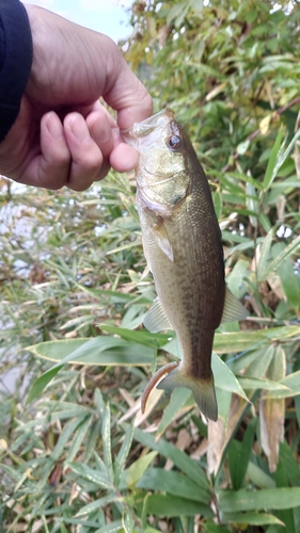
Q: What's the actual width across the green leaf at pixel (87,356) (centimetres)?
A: Measured across, the green leaf at pixel (87,356) comes to 2.6 cm.
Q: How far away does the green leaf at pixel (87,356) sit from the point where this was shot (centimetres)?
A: The green leaf at pixel (87,356) is at a depth of 61.0 cm.
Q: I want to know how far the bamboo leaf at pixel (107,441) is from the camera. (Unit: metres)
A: The distance from the camera to the bamboo leaf at pixel (107,441) is 0.655 m.
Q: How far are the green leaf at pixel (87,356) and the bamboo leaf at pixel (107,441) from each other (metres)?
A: Straight-line distance, the green leaf at pixel (87,356) to the bamboo leaf at pixel (107,441): 0.112 m.
